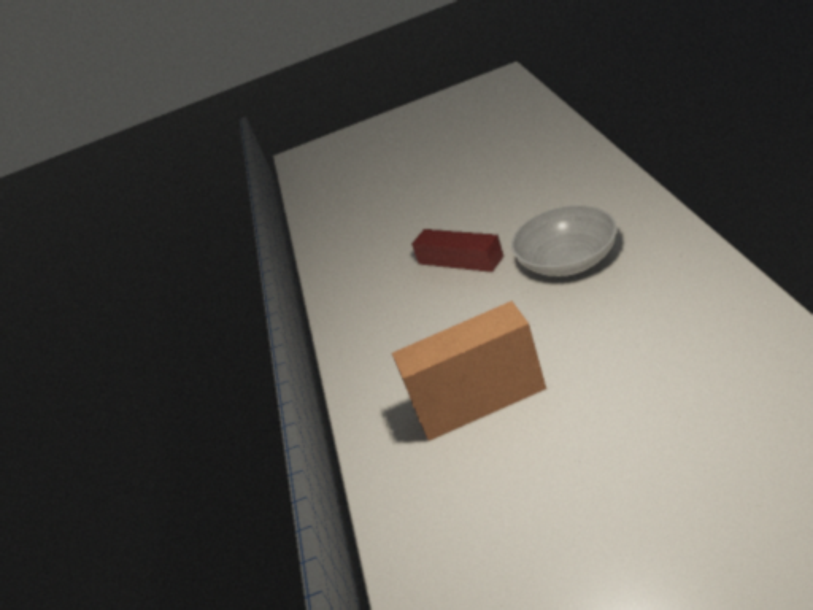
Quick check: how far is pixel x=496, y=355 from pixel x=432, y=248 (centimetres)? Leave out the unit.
43
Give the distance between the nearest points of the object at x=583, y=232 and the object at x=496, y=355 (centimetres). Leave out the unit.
18
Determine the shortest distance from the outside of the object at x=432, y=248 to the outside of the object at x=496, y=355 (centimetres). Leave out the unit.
27
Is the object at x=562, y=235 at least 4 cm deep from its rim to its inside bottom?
Yes
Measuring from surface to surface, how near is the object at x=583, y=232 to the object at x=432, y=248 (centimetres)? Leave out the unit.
4
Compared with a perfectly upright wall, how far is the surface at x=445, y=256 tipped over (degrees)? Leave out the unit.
0
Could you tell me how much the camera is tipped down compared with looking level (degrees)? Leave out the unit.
35
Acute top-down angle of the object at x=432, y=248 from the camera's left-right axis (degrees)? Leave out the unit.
32
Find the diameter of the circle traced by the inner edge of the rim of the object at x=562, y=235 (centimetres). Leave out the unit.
18
